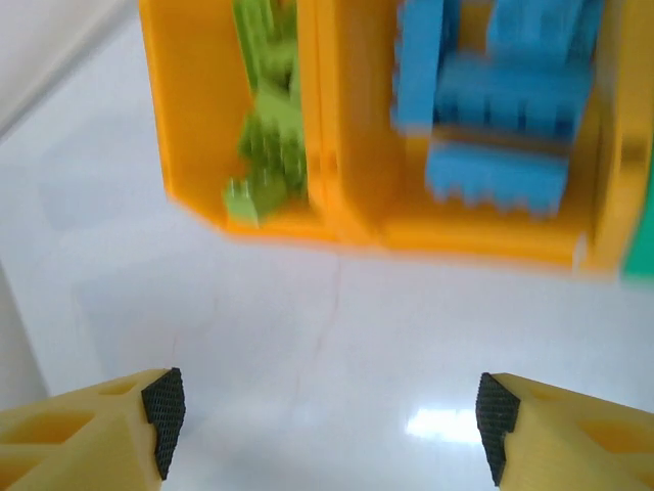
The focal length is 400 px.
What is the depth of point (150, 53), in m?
0.233
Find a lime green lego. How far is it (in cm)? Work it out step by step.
Location: (252, 198)
Edges: (228, 210), (285, 184)
Size in the image = sqrt((285 - 228)^2 + (210 - 184)^2) = 63 px
Actual size ≈ 4.1 cm
Distance = focal length * actual size / size in the image = 400 * 4.1 / 63 = 26.0 cm
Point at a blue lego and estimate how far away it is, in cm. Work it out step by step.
Location: (471, 171)
Edges: (426, 168), (564, 189)
Size in the image = sqrt((564 - 426)^2 + (189 - 168)^2) = 140 px
Actual size ≈ 6.3 cm
Distance = focal length * actual size / size in the image = 400 * 6.3 / 140 = 18.0 cm
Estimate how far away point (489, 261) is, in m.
0.201
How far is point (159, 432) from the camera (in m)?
0.083
